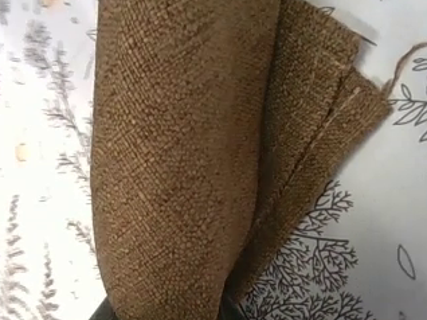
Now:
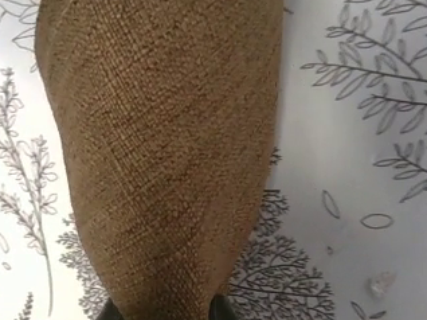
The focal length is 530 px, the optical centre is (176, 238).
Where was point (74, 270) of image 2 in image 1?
hidden
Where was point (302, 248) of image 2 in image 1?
[370, 309]
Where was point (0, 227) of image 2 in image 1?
[73, 256]
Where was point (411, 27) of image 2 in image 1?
out of view
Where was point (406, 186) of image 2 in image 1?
out of view
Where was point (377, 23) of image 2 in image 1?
out of view
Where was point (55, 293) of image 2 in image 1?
out of view
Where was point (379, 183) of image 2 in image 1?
out of view
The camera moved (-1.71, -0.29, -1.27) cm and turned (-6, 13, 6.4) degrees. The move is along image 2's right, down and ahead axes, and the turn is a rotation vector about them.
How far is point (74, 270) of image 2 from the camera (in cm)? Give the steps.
In image 1: hidden, so can't triangulate
Estimated depth ≈ 18.8 cm
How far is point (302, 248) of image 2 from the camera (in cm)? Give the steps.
In image 1: (370, 309)
Lens distortion: small
Corrected for the turn = (370, 309) rotated by (6, -13, -6.4) degrees = (245, 236)
Disparity in x = 245 - 302 = -57 px
Pixels from centre = 245 - 176 = 69 px
Depth = (focal length * move right - pixels from centre * move ahead) / disparity = (530 * (-1.71) - 69 * (-1.27)) / (-57) = (-906.3 - (-87.63)) / (-57) = -818.67 / (-57) = 14.4 cm
